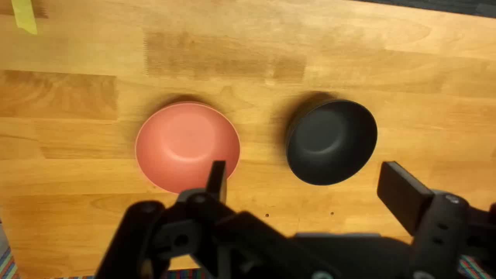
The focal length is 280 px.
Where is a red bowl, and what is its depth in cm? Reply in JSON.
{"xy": [188, 138], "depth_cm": 53.4}
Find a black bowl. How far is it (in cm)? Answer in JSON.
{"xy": [331, 140], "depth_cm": 58.8}
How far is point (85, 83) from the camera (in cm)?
46.5
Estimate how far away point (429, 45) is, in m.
0.54
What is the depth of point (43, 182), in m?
0.53
